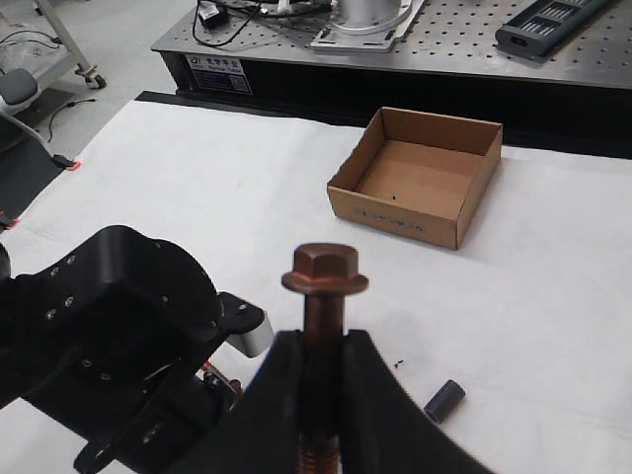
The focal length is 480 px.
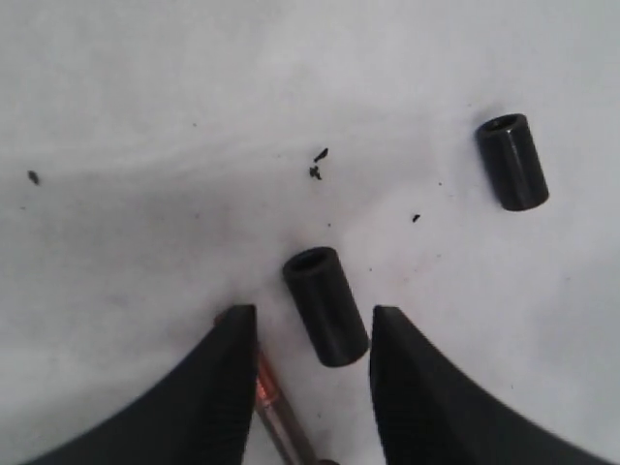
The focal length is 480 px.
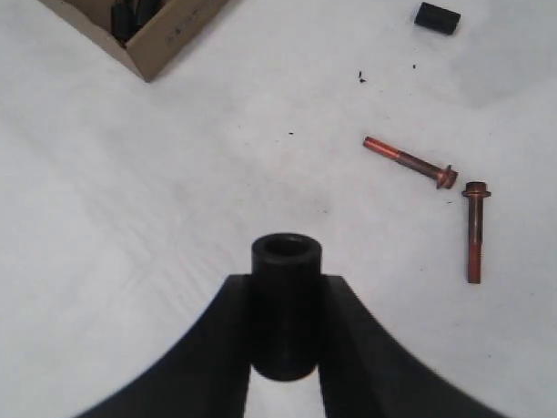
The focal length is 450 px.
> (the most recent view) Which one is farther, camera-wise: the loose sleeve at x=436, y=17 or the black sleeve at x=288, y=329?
loose sleeve
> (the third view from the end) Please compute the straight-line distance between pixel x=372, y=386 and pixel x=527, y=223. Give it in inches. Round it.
18
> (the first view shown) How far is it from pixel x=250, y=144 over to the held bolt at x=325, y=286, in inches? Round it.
24
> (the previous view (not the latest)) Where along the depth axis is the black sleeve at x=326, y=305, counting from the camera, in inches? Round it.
5
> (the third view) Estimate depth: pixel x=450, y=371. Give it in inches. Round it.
12
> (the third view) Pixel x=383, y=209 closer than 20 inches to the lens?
yes
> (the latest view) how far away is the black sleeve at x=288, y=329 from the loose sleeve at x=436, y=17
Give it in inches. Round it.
13
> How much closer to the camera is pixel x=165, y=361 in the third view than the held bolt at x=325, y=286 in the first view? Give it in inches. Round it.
1
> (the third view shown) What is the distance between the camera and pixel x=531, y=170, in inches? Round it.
14
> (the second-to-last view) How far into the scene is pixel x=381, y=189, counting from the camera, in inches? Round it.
6
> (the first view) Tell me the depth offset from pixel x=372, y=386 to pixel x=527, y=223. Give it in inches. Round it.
17
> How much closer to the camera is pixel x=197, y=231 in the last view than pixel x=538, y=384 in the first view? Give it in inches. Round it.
3
